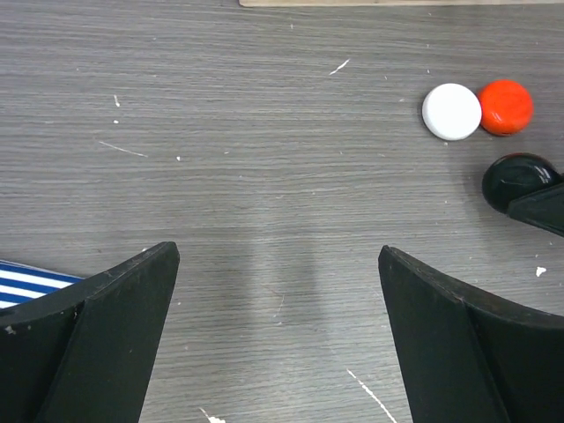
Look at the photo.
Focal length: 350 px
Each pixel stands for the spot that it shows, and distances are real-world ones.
the point at <397, 85> to the point at <77, 107> dist: 0.262 metres.
the point at <471, 268> depth (from camera): 0.275 metres.
the point at <397, 85> minus the point at <64, 230> depth: 0.063 metres.
